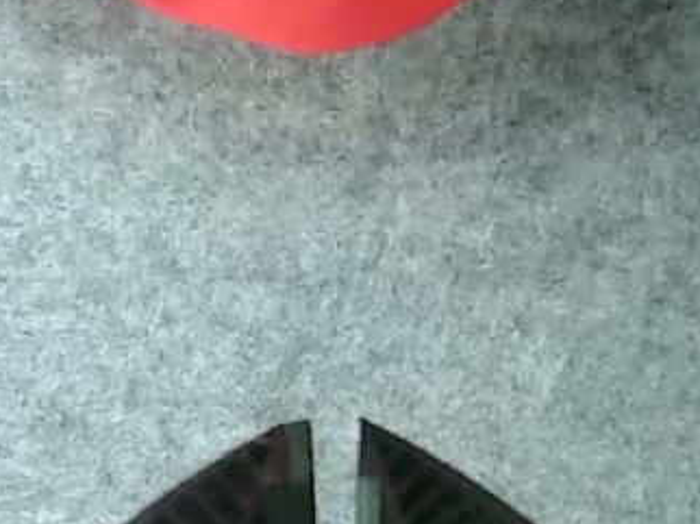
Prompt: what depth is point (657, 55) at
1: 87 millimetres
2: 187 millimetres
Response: 2: 187 millimetres

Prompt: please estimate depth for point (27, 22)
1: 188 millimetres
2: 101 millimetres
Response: 1: 188 millimetres

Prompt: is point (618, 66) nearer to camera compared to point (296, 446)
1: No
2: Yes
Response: 1: No

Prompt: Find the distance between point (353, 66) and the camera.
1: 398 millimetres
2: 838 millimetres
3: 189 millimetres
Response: 3: 189 millimetres

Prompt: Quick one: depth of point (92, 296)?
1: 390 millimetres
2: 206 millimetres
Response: 2: 206 millimetres

